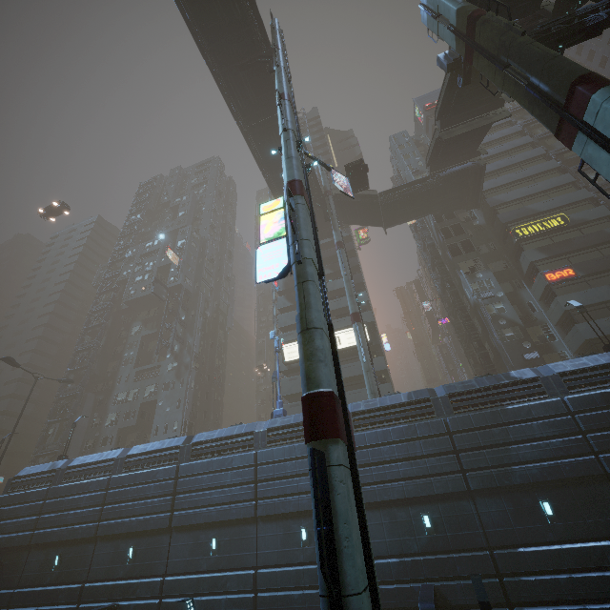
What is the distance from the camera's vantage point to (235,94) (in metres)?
28.9

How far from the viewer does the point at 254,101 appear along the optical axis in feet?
96.8

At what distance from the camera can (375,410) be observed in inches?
766

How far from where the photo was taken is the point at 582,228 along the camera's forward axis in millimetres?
31266

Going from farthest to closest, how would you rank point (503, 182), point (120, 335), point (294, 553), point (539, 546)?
1. point (120, 335)
2. point (503, 182)
3. point (294, 553)
4. point (539, 546)

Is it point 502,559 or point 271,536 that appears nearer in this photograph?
point 502,559

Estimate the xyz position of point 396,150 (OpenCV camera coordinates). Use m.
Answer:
(15.06, -25.63, 50.47)

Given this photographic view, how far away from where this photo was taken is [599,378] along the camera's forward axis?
1645cm

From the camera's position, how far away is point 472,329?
32.2 m

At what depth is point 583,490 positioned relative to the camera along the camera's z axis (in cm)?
1423

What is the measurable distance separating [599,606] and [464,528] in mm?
4956

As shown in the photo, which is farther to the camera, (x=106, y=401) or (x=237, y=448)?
(x=106, y=401)

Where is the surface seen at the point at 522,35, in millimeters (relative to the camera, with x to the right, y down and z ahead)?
(9171, -11339, 12844)

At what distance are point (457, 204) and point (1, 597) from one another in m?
53.7

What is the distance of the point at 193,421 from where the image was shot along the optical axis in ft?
139

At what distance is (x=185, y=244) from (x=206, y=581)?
49929mm

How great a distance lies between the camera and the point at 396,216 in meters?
38.7

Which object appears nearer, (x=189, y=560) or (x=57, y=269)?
(x=189, y=560)

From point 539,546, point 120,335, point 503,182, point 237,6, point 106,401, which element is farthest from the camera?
point 120,335

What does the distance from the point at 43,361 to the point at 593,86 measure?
82.0 meters

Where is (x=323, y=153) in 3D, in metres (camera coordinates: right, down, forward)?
(3.59, -29.15, 58.84)

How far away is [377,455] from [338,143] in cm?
6488

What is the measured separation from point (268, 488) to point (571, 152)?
5365cm
